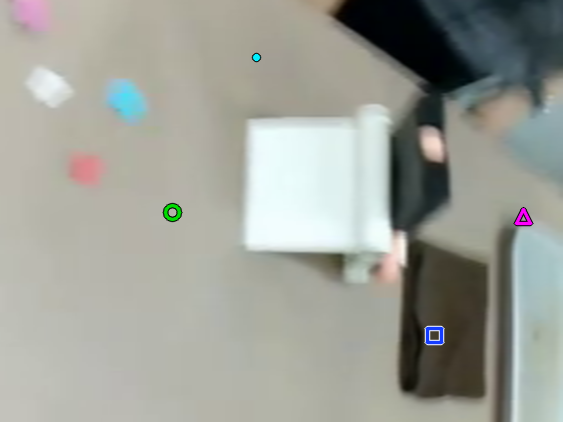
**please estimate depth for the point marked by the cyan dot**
55.3 centimeters.

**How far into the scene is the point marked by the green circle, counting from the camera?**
46.5 centimeters.

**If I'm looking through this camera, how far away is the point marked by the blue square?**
66.3 centimeters.

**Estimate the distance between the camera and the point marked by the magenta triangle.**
88.3 centimeters.

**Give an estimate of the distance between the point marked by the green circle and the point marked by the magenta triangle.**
58.9 centimeters.

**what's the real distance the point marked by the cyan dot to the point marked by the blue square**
33.3 centimeters.

